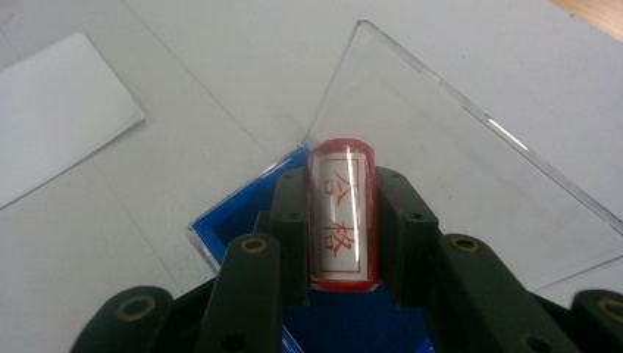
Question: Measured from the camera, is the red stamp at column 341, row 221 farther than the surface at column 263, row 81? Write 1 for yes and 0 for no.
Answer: 0

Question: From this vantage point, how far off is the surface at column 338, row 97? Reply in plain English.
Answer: In this image, the depth of the surface at column 338, row 97 is roughly 24.0 cm.

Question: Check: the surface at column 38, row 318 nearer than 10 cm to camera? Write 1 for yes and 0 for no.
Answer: 0

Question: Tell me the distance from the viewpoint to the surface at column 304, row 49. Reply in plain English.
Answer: From the viewpoint of this photo, the surface at column 304, row 49 is 26.0 cm away.

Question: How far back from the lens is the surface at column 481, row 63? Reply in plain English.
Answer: The camera is separated from the surface at column 481, row 63 by 26.0 cm.

